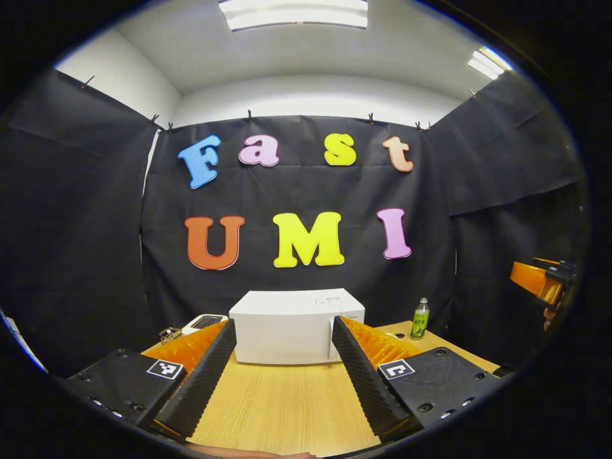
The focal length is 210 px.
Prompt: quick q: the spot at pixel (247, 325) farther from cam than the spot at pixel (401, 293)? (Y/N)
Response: N

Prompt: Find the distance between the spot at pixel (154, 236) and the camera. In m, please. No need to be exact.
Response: 0.87

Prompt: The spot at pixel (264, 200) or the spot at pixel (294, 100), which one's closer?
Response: spot at pixel (264, 200)

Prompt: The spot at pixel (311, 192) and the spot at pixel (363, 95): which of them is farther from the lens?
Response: spot at pixel (363, 95)

